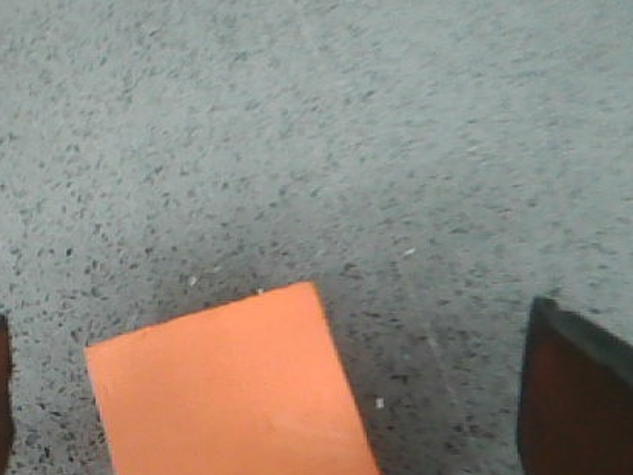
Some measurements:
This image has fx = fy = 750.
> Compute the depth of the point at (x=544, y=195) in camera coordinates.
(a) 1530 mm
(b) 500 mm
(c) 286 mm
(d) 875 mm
(c) 286 mm
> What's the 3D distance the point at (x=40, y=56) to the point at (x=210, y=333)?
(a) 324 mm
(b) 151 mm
(b) 151 mm
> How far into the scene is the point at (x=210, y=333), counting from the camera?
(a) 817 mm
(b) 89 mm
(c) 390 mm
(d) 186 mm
(d) 186 mm
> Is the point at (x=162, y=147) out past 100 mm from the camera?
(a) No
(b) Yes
(b) Yes
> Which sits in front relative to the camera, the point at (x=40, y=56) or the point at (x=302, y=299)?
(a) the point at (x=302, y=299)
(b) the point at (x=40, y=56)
(a) the point at (x=302, y=299)
